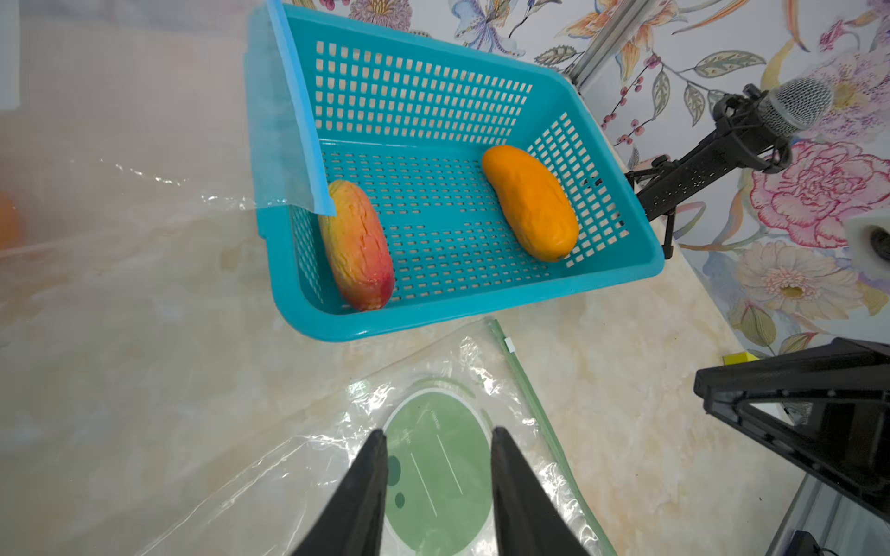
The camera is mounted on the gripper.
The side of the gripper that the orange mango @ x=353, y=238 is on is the left.
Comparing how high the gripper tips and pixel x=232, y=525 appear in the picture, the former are higher.
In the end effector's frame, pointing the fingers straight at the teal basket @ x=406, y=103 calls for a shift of 3.7 cm left and 8.7 cm up.
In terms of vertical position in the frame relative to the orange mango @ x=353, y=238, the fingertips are further down.
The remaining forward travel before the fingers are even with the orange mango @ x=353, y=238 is 16.2 cm.
